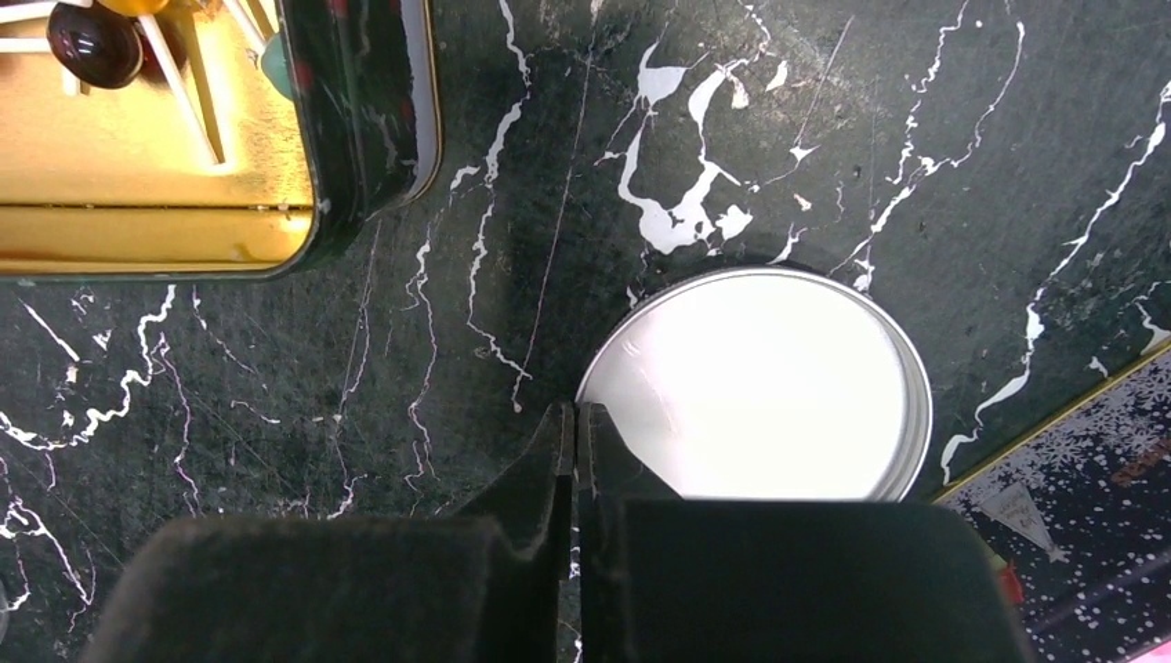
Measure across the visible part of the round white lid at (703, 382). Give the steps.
True size ≈ 8.3 cm
Opposite edges: (583, 381), (928, 384)
Size in pixels = √((928 - 583)² + (384 - 381)²) = 345 px
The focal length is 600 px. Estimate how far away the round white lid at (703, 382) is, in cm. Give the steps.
Depth = focal length × true size / size in pixels = 600 × 8.3 / 345 = 14.4 cm
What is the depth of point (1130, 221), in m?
0.13
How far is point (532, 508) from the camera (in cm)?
8.1
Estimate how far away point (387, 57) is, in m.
0.10
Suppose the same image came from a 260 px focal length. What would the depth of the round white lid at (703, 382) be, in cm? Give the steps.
Depth = focal length × true size / size in pixels = 260 × 8.3 / 345 = 6.3 cm
